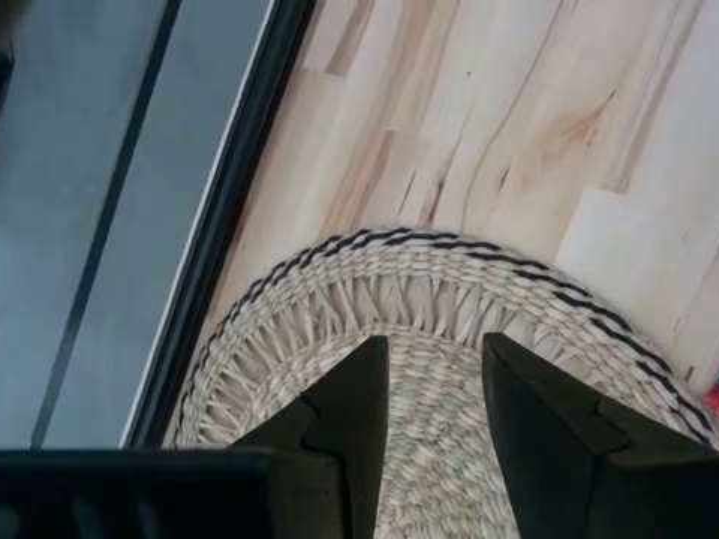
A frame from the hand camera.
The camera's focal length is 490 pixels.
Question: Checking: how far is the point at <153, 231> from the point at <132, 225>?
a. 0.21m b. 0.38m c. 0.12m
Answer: c. 0.12m

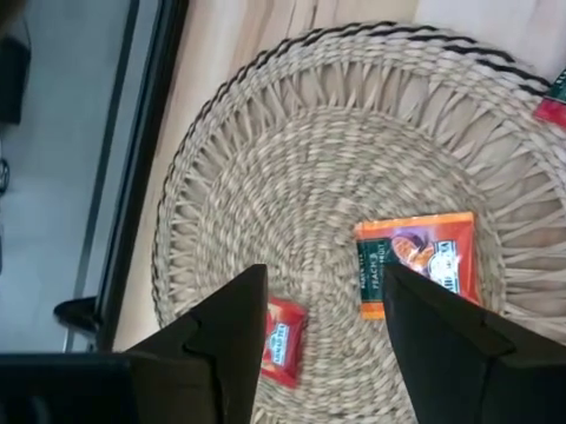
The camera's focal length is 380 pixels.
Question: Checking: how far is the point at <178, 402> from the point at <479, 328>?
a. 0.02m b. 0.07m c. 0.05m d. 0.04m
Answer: c. 0.05m

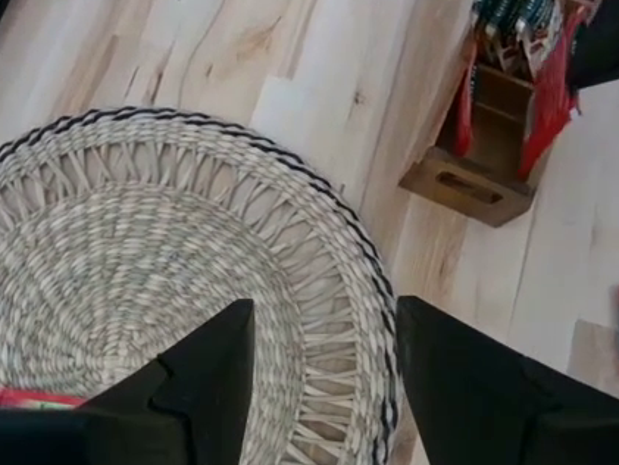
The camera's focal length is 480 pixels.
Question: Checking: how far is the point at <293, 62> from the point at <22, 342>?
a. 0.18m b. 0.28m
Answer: b. 0.28m

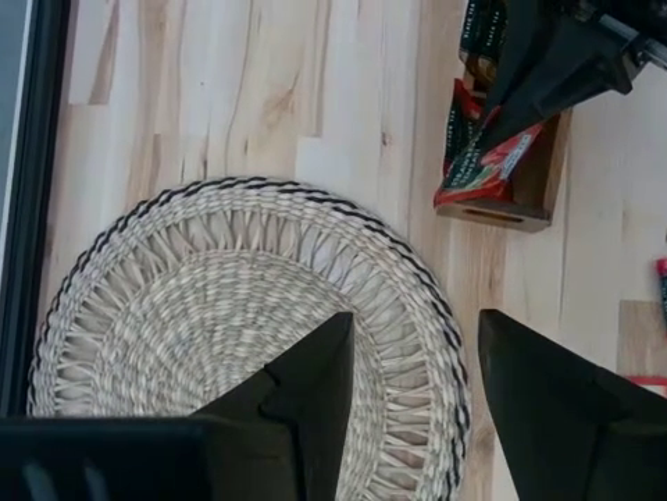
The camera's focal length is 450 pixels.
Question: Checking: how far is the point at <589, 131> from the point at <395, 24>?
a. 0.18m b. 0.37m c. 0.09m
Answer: a. 0.18m

